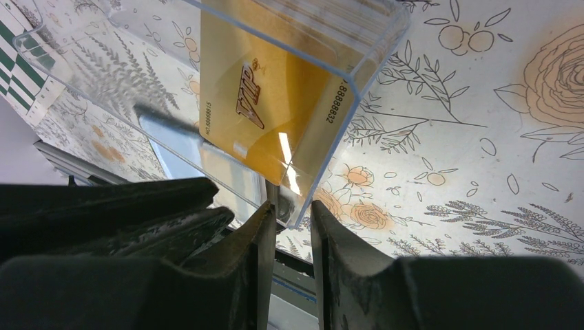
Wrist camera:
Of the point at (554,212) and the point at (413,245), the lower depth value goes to the point at (554,212).
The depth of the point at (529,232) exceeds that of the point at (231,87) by 29 mm.
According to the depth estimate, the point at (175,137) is 270 mm from the camera.
